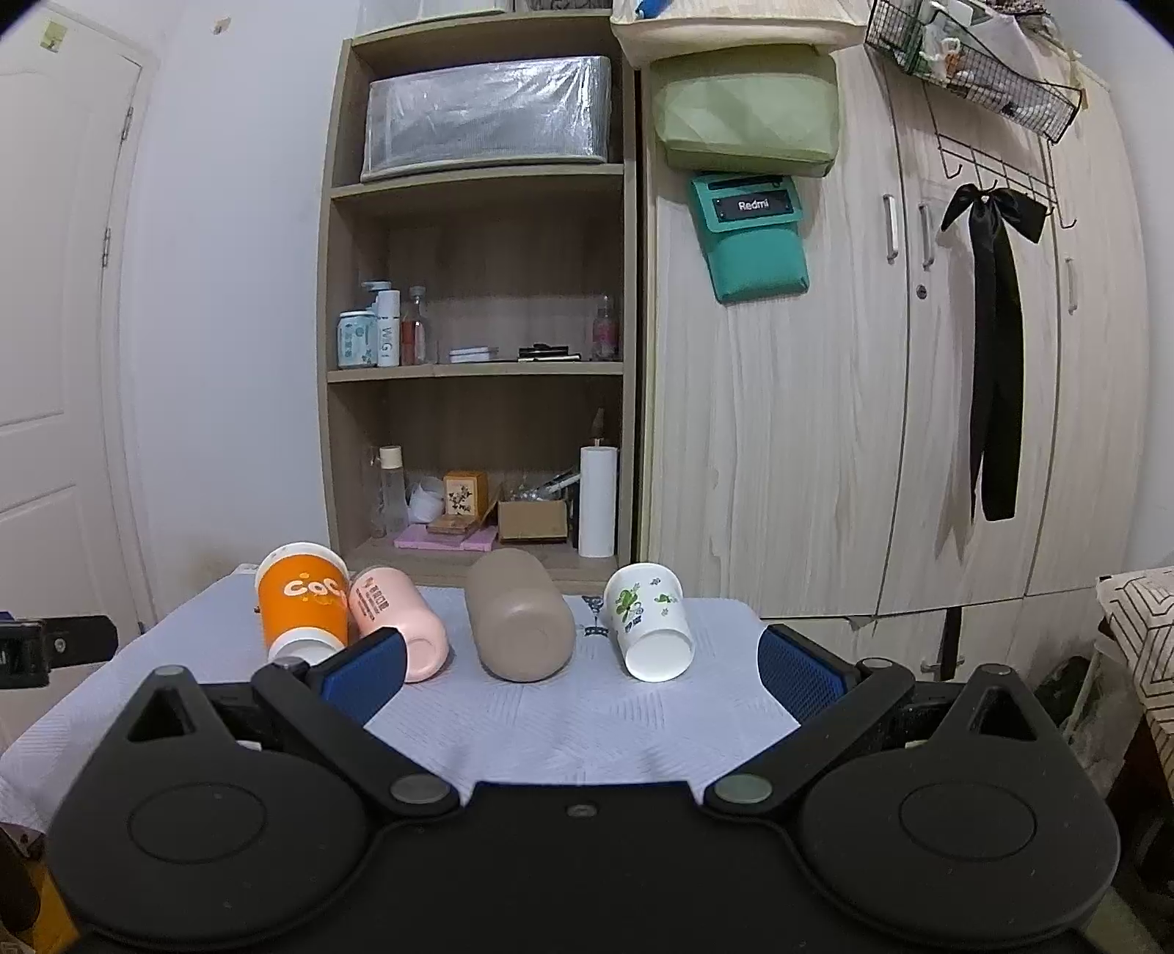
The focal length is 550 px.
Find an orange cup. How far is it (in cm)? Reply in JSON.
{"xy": [299, 577], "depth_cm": 38.1}
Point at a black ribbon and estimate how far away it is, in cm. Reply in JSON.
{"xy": [996, 402], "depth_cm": 56.1}
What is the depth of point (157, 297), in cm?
102.9
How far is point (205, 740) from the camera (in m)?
0.054
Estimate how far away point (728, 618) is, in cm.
49.7
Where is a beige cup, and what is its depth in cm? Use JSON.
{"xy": [523, 624], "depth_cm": 37.0}
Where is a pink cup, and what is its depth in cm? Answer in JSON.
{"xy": [385, 597], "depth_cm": 38.6}
